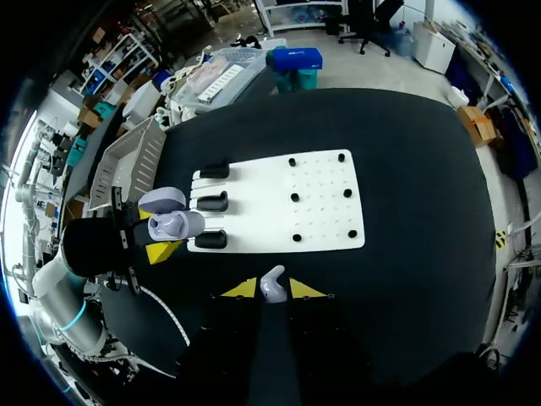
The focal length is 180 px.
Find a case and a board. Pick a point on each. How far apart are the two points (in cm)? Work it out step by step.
Case: at (173, 222), depth ≈ 11.6 cm
Board: at (325, 215), depth ≈ 25.4 cm
Offset across the image ≈ 15.0 cm
Depth offset = 25.4 - 11.6 = 13.8 cm
Total distance = √(offset across the image² + depth offset²) = √(15.0² + 13.8²) = 20.4 cm
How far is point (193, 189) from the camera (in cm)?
32.6
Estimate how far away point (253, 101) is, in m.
0.355
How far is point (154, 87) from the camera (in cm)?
108.2
